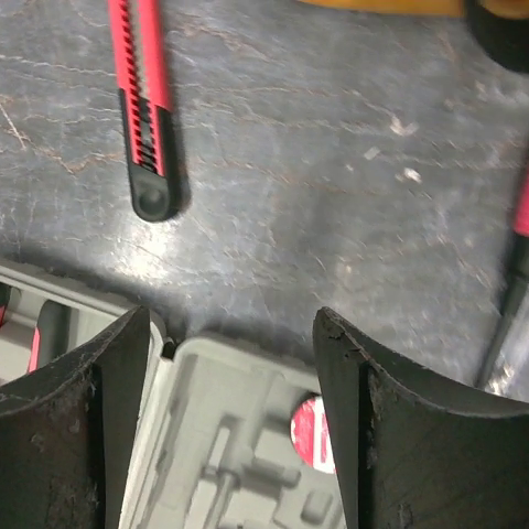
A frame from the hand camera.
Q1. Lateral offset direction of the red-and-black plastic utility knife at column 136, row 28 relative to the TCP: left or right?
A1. left

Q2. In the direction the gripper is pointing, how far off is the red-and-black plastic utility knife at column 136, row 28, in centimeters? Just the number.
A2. 14.9

